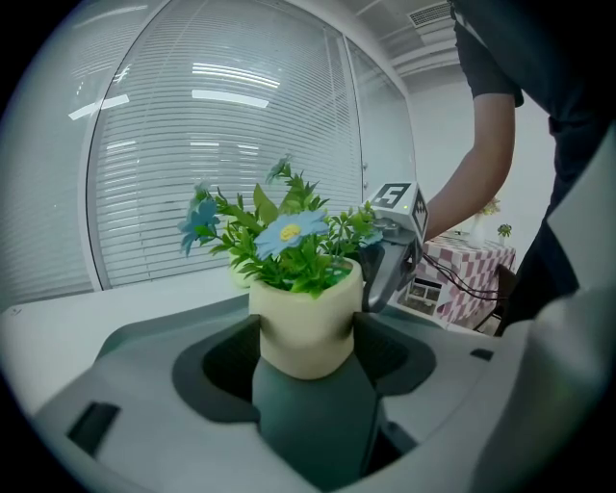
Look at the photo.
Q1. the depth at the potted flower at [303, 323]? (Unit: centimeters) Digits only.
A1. 7.2

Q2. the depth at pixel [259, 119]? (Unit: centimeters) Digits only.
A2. 32.2

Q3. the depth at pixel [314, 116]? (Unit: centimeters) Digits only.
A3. 40.2

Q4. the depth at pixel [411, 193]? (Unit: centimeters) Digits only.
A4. 15.7

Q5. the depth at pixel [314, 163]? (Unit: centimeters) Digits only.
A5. 43.9

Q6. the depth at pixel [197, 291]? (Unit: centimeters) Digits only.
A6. 28.1

